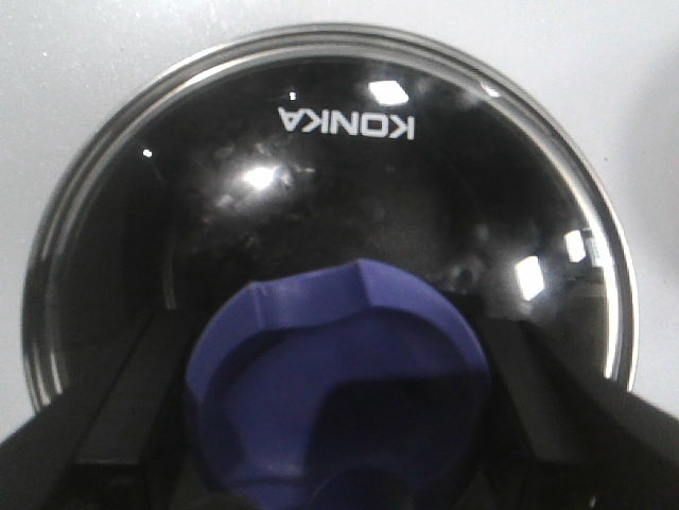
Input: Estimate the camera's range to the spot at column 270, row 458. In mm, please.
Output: 92 mm.
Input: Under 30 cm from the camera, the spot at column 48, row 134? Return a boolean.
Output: True
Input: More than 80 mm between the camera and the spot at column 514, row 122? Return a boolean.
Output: True
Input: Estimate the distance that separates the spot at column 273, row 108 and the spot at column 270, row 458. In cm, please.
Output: 8.9 cm.
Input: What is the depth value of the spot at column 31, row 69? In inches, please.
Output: 8.9 in.
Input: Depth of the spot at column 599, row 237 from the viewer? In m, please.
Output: 0.144 m.
